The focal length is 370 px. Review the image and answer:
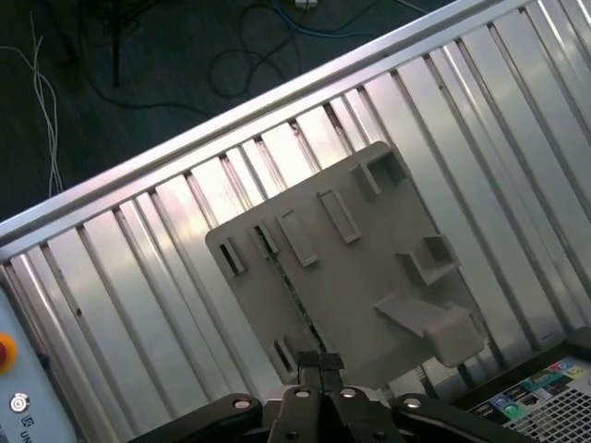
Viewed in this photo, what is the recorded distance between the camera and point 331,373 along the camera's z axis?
14.3 centimetres

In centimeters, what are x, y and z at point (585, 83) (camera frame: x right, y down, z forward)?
(31.1, -15.3, 38.6)

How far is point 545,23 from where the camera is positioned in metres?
0.39

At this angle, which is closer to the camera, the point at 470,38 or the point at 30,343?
the point at 30,343

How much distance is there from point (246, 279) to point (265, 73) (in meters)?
1.02

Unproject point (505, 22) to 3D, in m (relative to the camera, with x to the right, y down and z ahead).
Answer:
(0.226, -0.219, 0.387)

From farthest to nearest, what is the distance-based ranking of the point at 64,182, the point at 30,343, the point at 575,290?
the point at 64,182 → the point at 575,290 → the point at 30,343

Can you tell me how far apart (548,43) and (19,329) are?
1.967ft

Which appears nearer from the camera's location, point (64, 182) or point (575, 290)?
point (575, 290)

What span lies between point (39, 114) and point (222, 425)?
1413mm

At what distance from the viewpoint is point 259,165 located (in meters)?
0.37

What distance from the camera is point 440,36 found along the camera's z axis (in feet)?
1.26

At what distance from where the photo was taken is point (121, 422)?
0.36 m

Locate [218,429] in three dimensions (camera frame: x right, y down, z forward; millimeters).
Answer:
(-21, 57, 101)

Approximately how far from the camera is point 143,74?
119.0 centimetres

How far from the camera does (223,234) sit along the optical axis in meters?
0.36

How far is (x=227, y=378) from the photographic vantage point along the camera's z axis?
0.36 metres

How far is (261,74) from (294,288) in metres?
1.02

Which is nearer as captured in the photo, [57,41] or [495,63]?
[495,63]

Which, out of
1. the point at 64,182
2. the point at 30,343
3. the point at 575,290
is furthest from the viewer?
the point at 64,182

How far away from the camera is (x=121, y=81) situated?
1.19 meters

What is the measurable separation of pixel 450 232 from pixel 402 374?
0.15 meters

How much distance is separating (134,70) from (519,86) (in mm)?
1166
